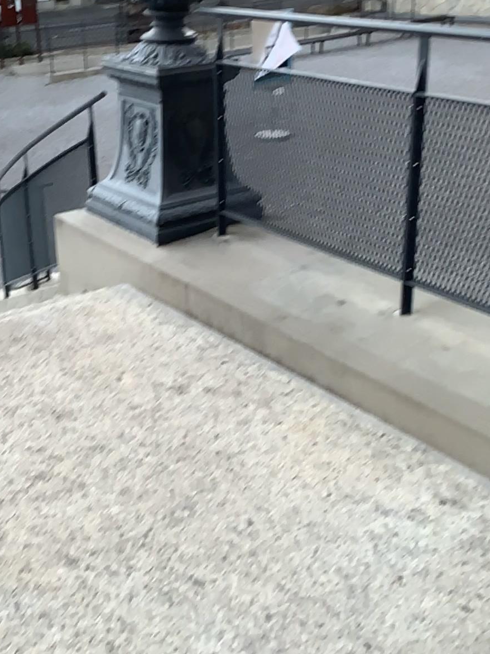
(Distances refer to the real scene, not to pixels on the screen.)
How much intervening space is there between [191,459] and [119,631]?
0.69 metres

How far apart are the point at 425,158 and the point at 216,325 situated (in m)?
1.04

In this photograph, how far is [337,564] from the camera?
7.45ft

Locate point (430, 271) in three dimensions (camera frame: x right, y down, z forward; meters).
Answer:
(0.64, -0.20, 3.15)

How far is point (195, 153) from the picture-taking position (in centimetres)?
405

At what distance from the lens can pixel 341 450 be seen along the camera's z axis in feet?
8.94

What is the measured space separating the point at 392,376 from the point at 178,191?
1613 mm

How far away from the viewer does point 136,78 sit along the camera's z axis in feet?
13.0

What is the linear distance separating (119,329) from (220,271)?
476mm

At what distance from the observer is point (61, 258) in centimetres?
443

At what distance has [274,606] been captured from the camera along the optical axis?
2.14 m

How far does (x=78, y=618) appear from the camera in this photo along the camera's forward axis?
2106mm

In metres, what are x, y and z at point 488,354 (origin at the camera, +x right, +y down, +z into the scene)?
(0.78, 0.09, 2.93)

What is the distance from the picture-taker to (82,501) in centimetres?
251

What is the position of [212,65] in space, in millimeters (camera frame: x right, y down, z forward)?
(-145, -1168, 3896)

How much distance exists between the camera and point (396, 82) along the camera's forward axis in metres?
2.99

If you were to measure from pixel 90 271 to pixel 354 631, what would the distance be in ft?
8.37
